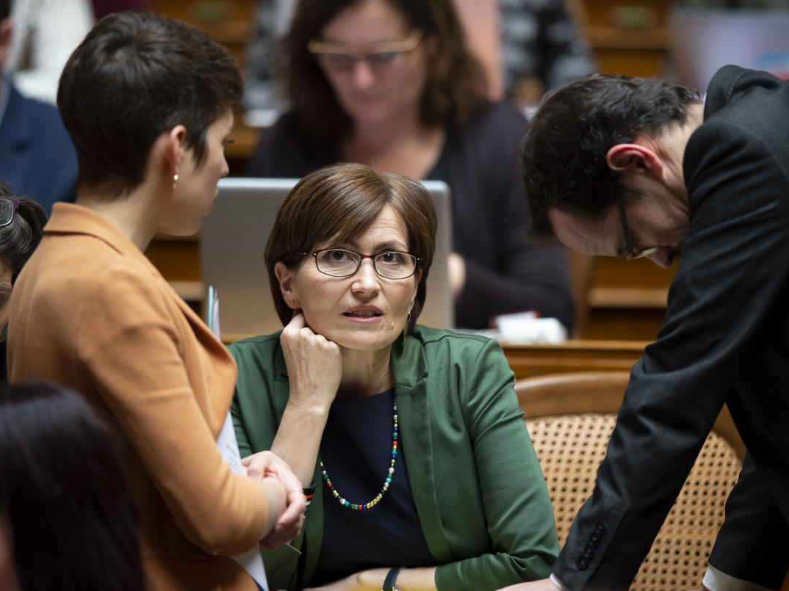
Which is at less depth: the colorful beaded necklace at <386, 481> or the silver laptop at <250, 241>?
The colorful beaded necklace.
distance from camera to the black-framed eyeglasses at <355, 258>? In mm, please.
1847 mm from the camera.
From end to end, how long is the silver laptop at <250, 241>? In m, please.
0.326 m, roughly.
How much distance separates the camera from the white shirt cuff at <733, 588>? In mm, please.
Approximately 1850 mm.
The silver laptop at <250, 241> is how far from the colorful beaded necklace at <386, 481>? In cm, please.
Looks like 46.2 cm.
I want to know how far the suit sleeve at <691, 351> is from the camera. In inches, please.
It's roughly 65.4 in from the lens.
